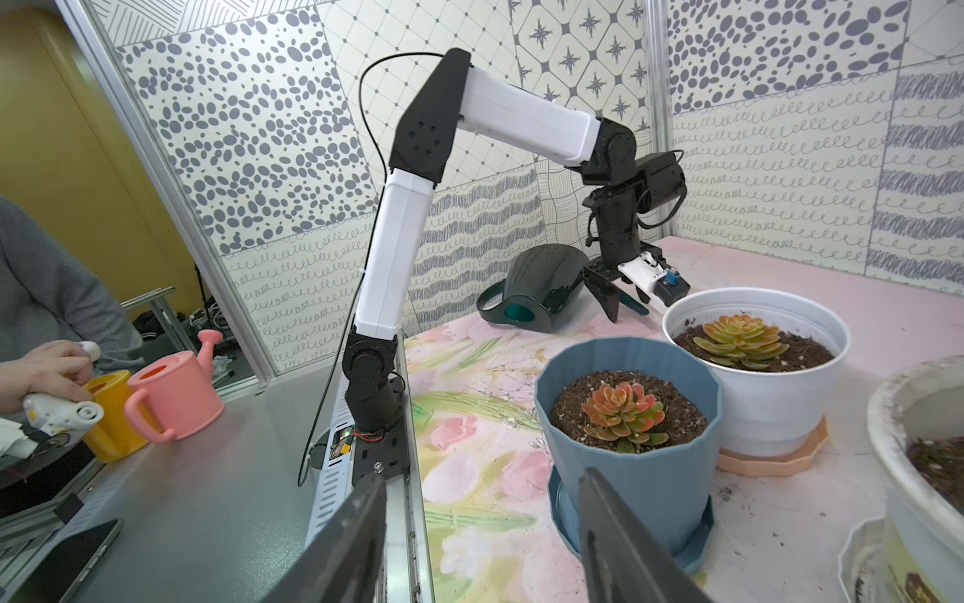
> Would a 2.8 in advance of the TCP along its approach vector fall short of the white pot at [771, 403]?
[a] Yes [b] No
a
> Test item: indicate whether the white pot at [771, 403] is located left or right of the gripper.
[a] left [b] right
b
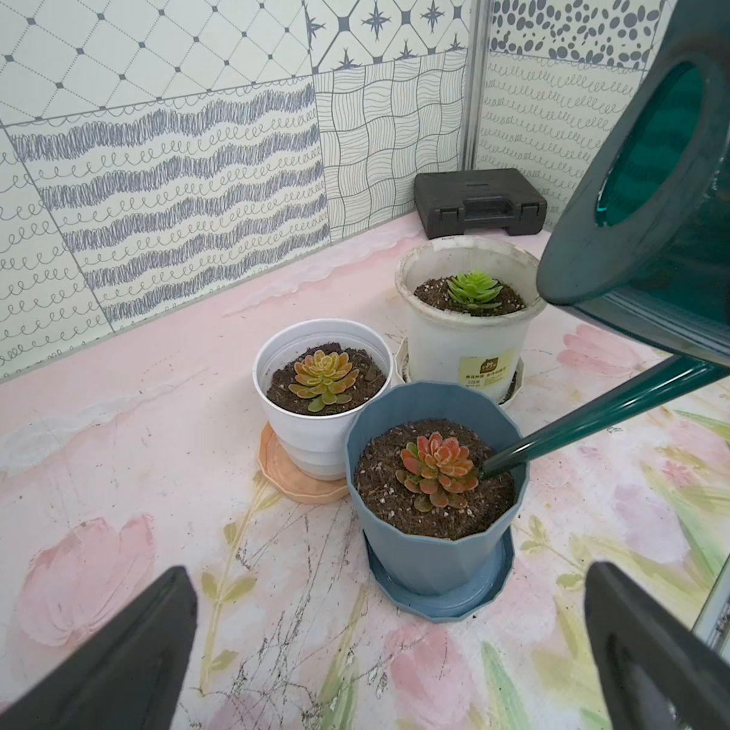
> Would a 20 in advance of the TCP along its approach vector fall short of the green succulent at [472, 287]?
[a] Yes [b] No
b
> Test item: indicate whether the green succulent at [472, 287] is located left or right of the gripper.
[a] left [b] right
b
